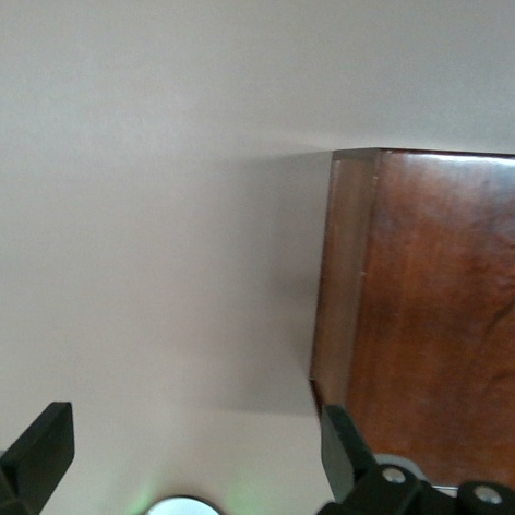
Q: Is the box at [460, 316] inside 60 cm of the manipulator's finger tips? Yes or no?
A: yes
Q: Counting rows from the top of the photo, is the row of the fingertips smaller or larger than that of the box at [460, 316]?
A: larger
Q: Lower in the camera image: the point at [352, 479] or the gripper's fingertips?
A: the point at [352, 479]
